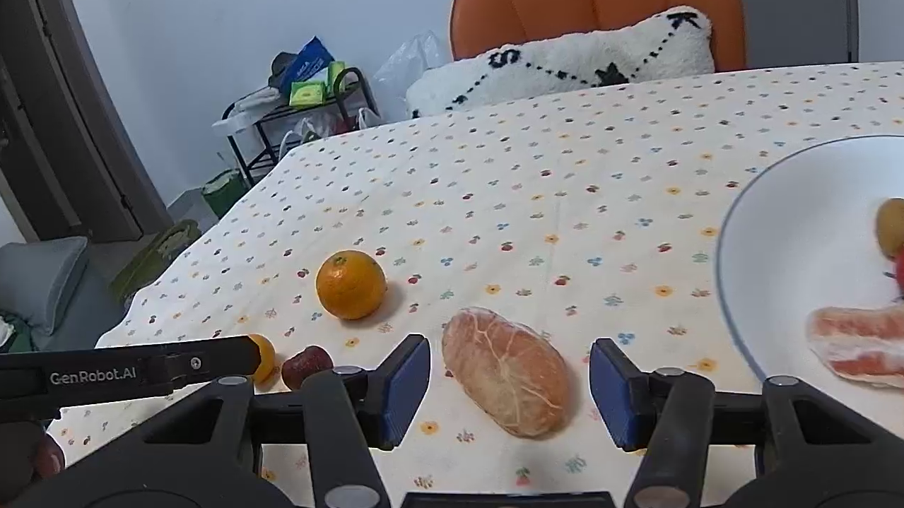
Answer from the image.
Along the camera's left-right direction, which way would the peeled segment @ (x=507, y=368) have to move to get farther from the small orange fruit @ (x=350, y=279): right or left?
Right.
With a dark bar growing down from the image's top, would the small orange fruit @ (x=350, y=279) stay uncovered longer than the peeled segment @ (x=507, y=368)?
No.
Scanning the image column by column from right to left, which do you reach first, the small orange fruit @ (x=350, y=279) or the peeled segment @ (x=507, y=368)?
The peeled segment.
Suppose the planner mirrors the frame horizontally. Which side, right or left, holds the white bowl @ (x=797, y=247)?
Left.
